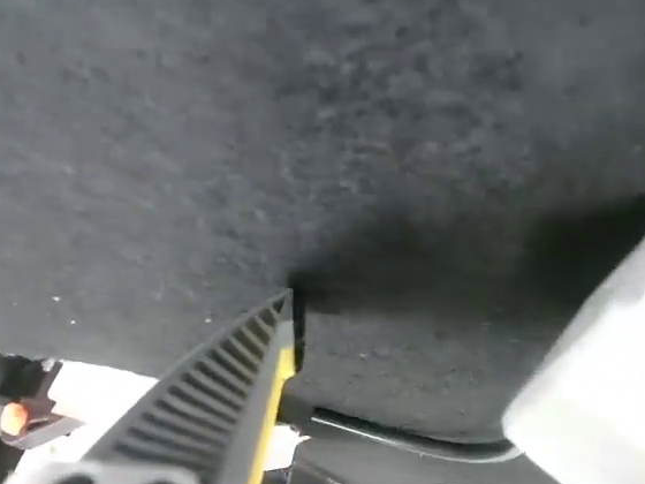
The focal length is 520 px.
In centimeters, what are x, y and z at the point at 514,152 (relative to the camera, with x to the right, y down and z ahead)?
(2.6, -1.2, 7.1)

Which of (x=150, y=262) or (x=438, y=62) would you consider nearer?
(x=438, y=62)

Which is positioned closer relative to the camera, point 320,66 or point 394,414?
point 320,66

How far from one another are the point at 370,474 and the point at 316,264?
0.688 feet

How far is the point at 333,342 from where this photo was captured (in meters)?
0.139

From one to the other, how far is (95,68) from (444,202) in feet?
0.186

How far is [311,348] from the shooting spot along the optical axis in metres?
0.146

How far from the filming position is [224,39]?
0.067 meters

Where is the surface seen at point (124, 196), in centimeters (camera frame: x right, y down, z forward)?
(-3.9, -0.9, 10.4)

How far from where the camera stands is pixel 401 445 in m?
0.187

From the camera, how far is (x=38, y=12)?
0.234 ft

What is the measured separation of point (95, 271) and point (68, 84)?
67 mm

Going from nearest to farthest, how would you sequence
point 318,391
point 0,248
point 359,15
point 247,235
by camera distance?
1. point 359,15
2. point 247,235
3. point 0,248
4. point 318,391

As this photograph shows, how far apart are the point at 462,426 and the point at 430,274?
3.64 inches

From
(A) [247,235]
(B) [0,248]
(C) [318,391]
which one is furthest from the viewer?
(C) [318,391]

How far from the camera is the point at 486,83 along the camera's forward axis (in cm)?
6.3

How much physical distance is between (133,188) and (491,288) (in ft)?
0.234

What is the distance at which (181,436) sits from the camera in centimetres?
8.5

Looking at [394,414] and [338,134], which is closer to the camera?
[338,134]

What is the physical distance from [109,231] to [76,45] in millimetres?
52

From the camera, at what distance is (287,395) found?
0.192 metres

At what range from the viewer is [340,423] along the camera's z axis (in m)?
0.196

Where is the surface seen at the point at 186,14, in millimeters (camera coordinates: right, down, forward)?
(-17, -29, 66)
